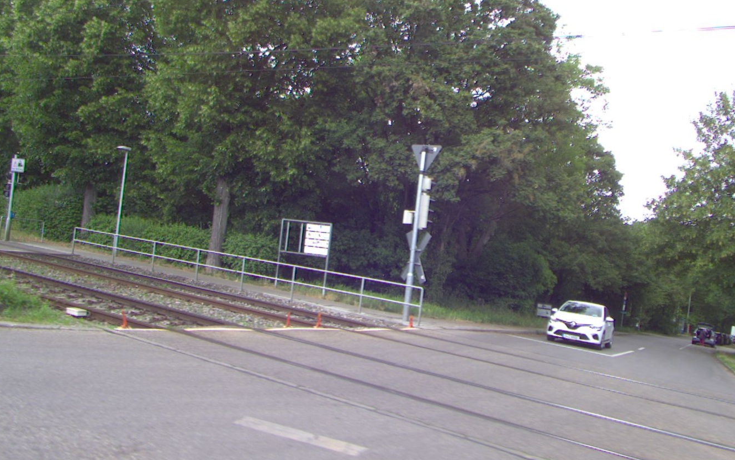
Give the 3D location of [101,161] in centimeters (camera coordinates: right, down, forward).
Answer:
(-1066, -263, 2291)

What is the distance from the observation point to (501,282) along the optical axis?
29558mm

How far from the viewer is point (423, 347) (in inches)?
402

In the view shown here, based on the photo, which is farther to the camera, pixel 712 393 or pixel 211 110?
pixel 211 110

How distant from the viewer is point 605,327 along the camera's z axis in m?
16.5

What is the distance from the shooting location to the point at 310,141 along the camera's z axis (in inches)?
695

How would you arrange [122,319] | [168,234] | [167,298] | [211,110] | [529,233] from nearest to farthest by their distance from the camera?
[122,319]
[167,298]
[211,110]
[168,234]
[529,233]

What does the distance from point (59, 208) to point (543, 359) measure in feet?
71.4

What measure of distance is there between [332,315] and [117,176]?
1482 centimetres

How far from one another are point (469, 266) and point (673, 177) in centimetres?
1847

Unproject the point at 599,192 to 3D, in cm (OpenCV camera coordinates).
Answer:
(1758, -276, 4034)

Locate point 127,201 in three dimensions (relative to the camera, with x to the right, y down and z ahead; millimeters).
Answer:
(-9628, -1074, 22757)

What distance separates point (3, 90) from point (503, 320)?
22.9 metres

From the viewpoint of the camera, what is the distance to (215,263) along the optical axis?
1985cm

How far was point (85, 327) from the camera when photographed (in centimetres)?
783

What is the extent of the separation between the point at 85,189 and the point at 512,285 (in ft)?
68.2

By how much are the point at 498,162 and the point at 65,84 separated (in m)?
17.7

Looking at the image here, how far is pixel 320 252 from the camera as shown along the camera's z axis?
17247 mm

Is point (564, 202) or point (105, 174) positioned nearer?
point (564, 202)

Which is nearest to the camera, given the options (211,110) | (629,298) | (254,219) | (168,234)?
(211,110)

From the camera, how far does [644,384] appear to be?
9.33m

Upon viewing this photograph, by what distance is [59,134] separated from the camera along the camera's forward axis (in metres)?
23.6

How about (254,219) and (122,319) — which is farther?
(254,219)
